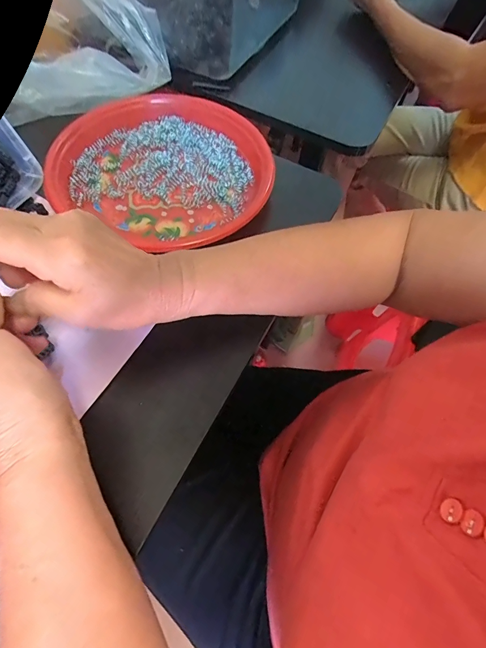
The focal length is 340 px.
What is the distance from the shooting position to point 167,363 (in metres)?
0.446

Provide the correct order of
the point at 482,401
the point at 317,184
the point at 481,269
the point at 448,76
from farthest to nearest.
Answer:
the point at 448,76
the point at 317,184
the point at 481,269
the point at 482,401

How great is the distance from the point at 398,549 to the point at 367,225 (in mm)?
232

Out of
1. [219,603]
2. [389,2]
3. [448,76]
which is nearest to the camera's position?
[219,603]

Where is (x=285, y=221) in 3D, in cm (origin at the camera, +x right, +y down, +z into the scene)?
(5.3, -12.7, 42.3)

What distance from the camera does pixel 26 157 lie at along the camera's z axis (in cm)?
34.1

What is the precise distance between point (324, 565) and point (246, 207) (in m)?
0.328

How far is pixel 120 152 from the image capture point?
1.326 feet

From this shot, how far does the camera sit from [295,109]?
0.733m

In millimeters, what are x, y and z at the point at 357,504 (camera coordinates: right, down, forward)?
(71, 113, 214)

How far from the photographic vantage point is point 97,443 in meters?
0.353

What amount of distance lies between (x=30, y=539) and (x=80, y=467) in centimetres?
4.0

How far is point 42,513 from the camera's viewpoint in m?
0.176

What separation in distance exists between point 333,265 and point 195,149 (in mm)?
244

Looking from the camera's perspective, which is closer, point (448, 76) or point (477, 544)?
point (477, 544)

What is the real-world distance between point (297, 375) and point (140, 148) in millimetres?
366

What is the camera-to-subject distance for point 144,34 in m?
0.436

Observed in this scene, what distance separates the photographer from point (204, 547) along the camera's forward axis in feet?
1.119

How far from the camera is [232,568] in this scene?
13.16 inches

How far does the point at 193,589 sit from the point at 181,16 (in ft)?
2.242

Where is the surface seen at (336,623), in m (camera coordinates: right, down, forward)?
(0.052, 0.165, 0.189)

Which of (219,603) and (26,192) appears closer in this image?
(219,603)

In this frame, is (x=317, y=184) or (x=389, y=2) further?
(x=389, y=2)
